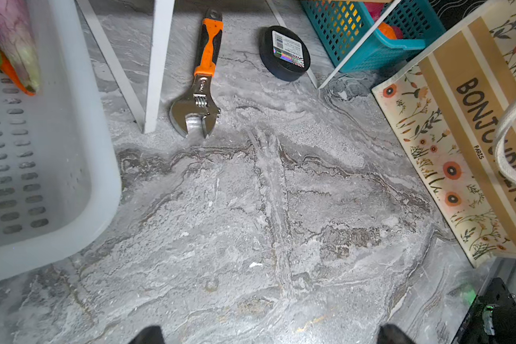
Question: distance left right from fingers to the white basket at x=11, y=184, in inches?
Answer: Should be 8.0 in to the left.

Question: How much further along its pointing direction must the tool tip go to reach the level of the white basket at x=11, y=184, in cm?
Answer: 12.8 cm forward.

